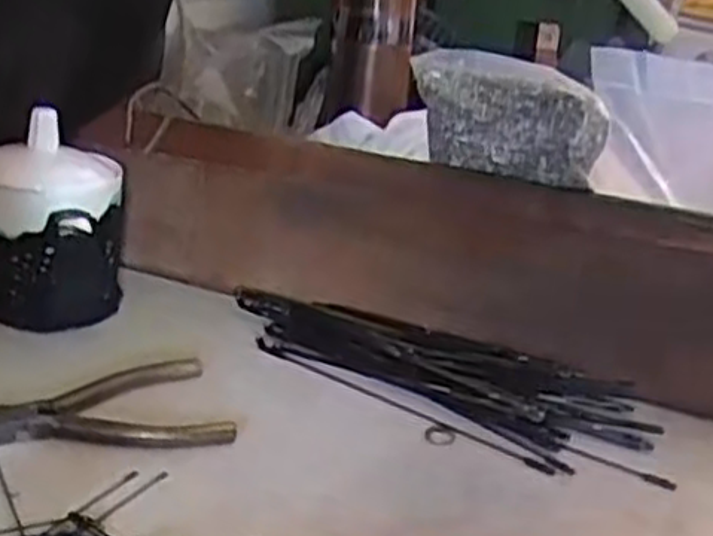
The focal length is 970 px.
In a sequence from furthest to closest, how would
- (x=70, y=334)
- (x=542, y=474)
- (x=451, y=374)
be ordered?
(x=70, y=334) → (x=451, y=374) → (x=542, y=474)

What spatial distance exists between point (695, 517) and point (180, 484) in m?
0.253

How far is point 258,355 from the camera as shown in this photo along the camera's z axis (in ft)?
1.942

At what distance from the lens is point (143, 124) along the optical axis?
66.8 centimetres

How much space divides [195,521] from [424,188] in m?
0.265

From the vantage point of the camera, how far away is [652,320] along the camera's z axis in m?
0.570

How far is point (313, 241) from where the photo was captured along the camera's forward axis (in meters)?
0.655

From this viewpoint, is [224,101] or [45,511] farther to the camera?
[224,101]

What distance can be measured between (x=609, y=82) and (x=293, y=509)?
33.8cm

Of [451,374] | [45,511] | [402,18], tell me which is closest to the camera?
[45,511]

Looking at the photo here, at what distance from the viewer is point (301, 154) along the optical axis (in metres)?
0.644

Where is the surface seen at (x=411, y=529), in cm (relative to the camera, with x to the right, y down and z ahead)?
(2.5, 12.0, 45.0)

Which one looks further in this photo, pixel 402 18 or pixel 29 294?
pixel 402 18

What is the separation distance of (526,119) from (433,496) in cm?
23.4

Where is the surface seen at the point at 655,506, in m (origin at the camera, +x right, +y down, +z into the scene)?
(0.148, 0.118, 0.488)

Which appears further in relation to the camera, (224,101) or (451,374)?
(224,101)

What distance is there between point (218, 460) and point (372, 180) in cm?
22.4

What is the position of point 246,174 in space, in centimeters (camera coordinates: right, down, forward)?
(-7.5, -6.3, 66.1)

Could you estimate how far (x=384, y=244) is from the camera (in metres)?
0.634

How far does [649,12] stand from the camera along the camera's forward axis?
2.962ft

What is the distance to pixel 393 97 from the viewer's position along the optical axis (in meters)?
0.768

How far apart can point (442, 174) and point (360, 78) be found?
0.199 meters

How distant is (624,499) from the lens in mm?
489
